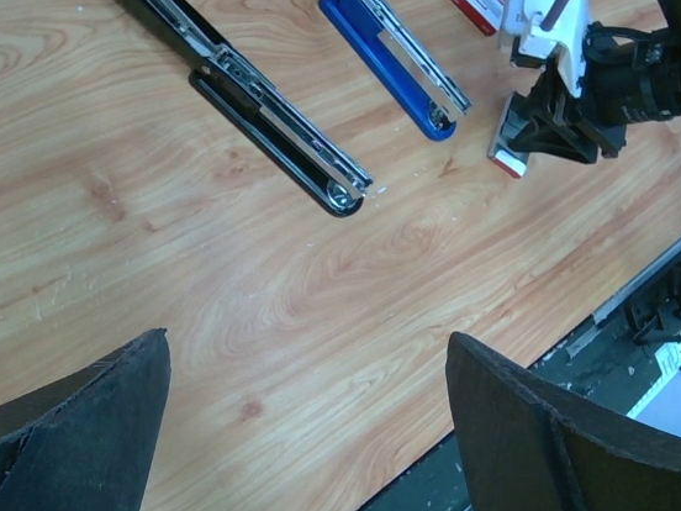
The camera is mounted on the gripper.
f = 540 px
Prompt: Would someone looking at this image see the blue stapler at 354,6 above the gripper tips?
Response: yes

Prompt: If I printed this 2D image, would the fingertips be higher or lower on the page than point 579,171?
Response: lower

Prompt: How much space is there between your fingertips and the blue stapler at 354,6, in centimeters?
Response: 33.3 centimetres

